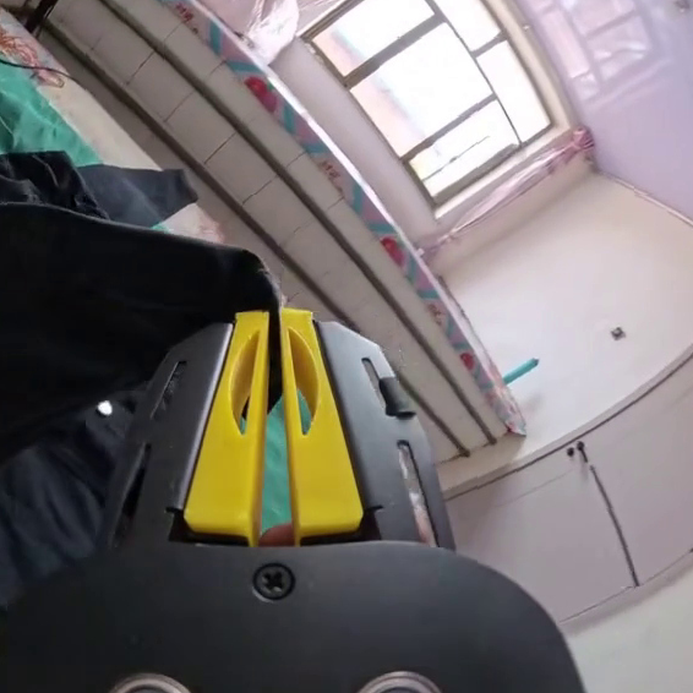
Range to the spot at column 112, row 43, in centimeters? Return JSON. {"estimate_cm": 84}
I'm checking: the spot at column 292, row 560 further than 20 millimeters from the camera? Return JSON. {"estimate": true}
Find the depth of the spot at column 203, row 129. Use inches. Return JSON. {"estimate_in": 46}
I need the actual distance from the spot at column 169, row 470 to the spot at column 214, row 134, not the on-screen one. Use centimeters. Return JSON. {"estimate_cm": 155}
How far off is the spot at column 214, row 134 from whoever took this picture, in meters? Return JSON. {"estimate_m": 1.20}
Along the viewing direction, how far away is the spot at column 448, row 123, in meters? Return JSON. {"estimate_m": 3.06}
